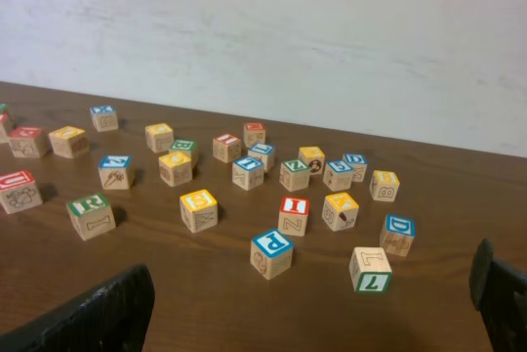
How far forward until the jaws are level with the block @ column 271, row 245 in meters? Leave out the unit.
0.168

Where does the block @ column 271, row 245 sit, left or right, with respect to the gripper?
left

Distance the end effector must still advance to draw level with the wooden cube @ column 369, row 267 in meters? Leave out the unit.
0.154

Checking alignment with the wooden cube @ column 369, row 267: does the arm go left or right?
right

